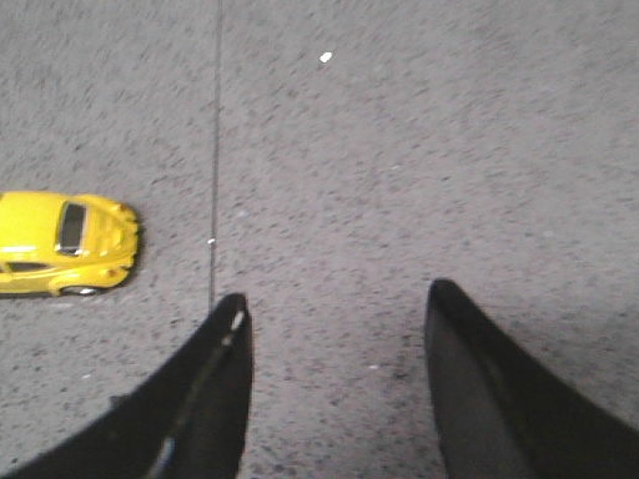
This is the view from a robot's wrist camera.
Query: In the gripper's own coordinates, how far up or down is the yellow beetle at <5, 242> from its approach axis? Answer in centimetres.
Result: 5.6 centimetres down
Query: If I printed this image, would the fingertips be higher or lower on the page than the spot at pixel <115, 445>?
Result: higher
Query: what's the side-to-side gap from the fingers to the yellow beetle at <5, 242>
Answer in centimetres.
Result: 14.7 centimetres to the left
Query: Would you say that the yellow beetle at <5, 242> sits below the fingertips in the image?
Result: no
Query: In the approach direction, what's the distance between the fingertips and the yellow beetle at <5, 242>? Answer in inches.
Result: ~5.6 inches
